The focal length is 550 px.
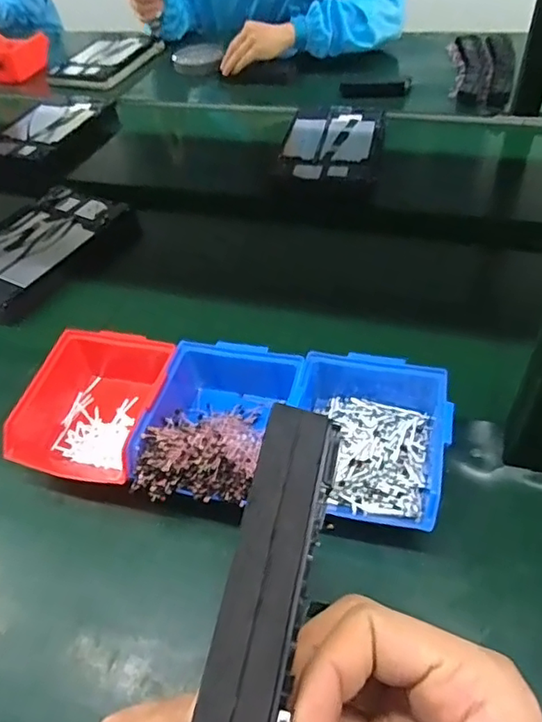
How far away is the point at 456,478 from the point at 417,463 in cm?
4.8

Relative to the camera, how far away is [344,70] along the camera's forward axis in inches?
45.36

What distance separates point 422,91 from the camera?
3.338 feet

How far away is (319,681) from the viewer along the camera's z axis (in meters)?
0.171

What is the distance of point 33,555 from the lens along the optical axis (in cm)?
45.6

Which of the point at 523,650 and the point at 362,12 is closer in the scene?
the point at 523,650

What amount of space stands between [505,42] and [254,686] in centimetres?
122.6

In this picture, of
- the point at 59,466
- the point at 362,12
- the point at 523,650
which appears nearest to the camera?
the point at 523,650

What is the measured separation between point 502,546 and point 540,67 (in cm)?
75.8

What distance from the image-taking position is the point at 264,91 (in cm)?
113.3

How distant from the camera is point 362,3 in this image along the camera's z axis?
40.32 inches

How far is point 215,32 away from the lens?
4.338 feet

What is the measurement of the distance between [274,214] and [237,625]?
737 millimetres

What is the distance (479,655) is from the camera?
17.4 centimetres

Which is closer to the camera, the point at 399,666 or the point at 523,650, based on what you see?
the point at 399,666

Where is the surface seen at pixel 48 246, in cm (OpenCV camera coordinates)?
(-29.4, -15.1, 73.1)

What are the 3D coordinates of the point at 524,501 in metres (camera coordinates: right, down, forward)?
(0.206, 0.114, 0.450)

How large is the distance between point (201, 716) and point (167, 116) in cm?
131.3

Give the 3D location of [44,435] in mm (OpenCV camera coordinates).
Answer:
(-215, 71, 526)

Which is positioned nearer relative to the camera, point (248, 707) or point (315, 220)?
point (248, 707)

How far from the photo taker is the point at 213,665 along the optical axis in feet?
0.528

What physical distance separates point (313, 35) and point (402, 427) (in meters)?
0.873

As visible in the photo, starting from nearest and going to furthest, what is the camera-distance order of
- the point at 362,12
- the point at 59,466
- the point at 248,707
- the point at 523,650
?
the point at 248,707 → the point at 523,650 → the point at 59,466 → the point at 362,12
